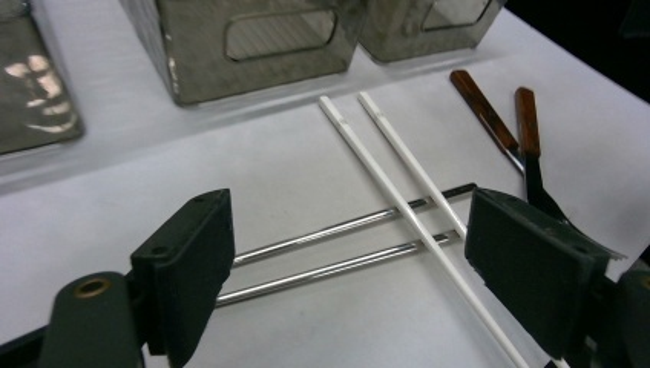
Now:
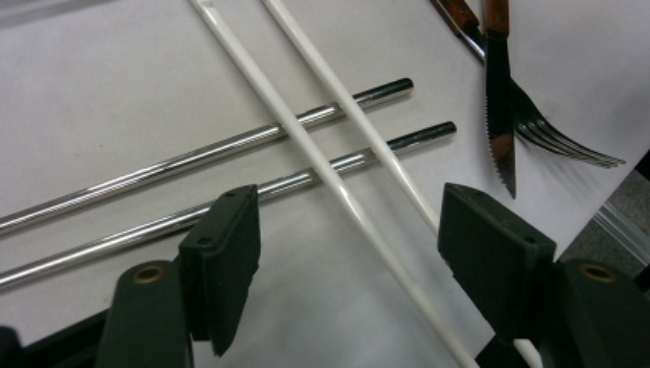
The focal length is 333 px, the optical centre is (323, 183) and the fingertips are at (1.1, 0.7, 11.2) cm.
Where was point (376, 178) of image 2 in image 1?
[457, 252]
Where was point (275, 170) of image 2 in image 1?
[393, 239]
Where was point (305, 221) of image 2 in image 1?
[415, 275]
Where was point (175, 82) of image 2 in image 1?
[324, 172]
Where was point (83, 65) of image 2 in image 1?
[267, 155]
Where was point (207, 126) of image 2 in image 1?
[347, 205]
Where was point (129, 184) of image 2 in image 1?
[306, 240]
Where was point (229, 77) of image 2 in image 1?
[357, 172]
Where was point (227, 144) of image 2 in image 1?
[362, 219]
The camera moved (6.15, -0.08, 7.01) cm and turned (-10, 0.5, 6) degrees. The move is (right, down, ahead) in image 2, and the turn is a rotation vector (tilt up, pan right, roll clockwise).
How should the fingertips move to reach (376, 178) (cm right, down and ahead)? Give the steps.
In image 1: (457, 252)
Lens distortion: small
With the camera's turn undone = (457, 252) rotated by (10, -0.5, -6) degrees = (455, 179)
Parallax in x = 455 - 376 = 79 px
Pixels from centre = 455 - 323 = 132 px
Depth = (focal length * move right - pixels from centre * move ahead) / parallax = (333 * 6.15 - 132 * 7.01) / 79 = (2047.95 - 925.32) / 79 = 1122.63 / 79 = 14.2 cm
Right of the camera = (x - centre x) * depth / focal length = (376 - 323) * 14.2 / 333 = 2.3 cm
Down from the camera = (y - centre y) * depth / focal length = (178 - 183) * 14.2 / 333 = -0.2 cm
From the fingertips = (right, down, depth) - fingertips = (2.3, -0.2, 14.2) - (1.1, 0.7, 11.2) = (1.2, -0.9, 3.0) cm
Would the fingertips close on that exact spot? no
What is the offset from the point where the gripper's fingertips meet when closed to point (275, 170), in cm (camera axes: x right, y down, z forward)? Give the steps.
In image 1: (393, 239)
Lens distortion: small
With the camera's turn undone = (393, 239) rotated by (10, -0.5, -6) degrees = (392, 173)
Parallax in x = 392 - 275 = 117 px
Pixels from centre = 392 - 323 = 69 px
Depth = (focal length * move right - pixels from centre * move ahead) / parallax = (333 * 6.15 - 69 * 7.01) / 117 = (2047.95 - 483.69) / 117 = 1564.26 / 117 = 13.4 cm
Right of the camera = (x - centre x) * depth / focal length = (275 - 323) * 13.4 / 333 = -1.9 cm
Down from the camera = (y - centre y) * depth / focal length = (170 - 183) * 13.4 / 333 = -0.5 cm
From the fingertips = (right, down, depth) - fingertips = (-1.9, -0.5, 13.4) - (1.1, 0.7, 11.2) = (-3.0, -1.2, 2.2) cm
Would the fingertips close on that exact spot? no
